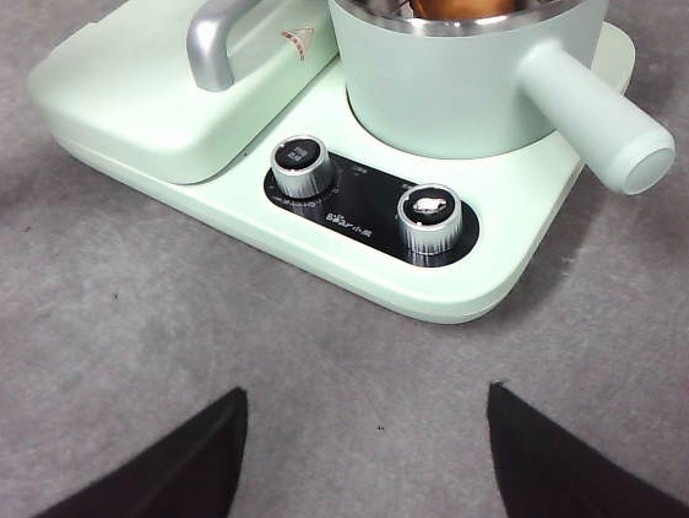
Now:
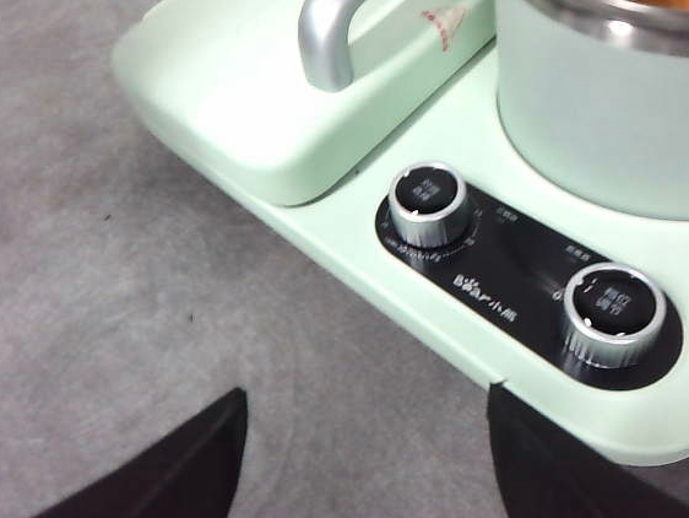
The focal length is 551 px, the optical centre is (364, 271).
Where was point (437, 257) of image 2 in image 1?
[312, 204]
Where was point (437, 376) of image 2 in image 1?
[326, 303]
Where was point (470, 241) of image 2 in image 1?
[335, 190]
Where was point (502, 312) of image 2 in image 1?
[361, 232]
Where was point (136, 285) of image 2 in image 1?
[62, 278]
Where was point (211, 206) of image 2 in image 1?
[123, 208]
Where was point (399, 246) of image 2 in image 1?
[283, 200]
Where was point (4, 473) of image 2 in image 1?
out of view
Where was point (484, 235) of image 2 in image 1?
[345, 185]
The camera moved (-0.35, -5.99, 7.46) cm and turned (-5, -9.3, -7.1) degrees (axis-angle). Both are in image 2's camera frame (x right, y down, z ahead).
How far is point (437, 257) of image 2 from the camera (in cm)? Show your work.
Match in image 1: (312, 204)
Lens distortion: small
Corrected for the turn = (312, 204) rotated by (5, 9.3, 7.1) degrees = (413, 154)
Shift in y = 154 - 257 = -103 px
Pixels from centre = 154 - 271 = -117 px
Depth = (focal length * move down - pixels from centre * move ahead) / shift = (551 * (-5.99) - (-117) * 7.46) / (-103) = (-3300.49 - (-872.82)) / (-103) = -2427.67 / (-103) = 23.6 cm
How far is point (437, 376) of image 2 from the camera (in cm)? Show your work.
Match in image 1: (326, 303)
Lens distortion: small
Corrected for the turn = (326, 303) rotated by (5, 9.3, 7.1) degrees = (415, 256)
Shift in y = 256 - 376 = -120 px
Pixels from centre = 256 - 271 = -15 px
Depth = (focal length * move down - pixels from centre * move ahead) / shift = (551 * (-5.99) - (-15) * 7.46) / (-120) = (-3300.49 - (-111.9)) / (-120) = -3188.59 / (-120) = 26.6 cm
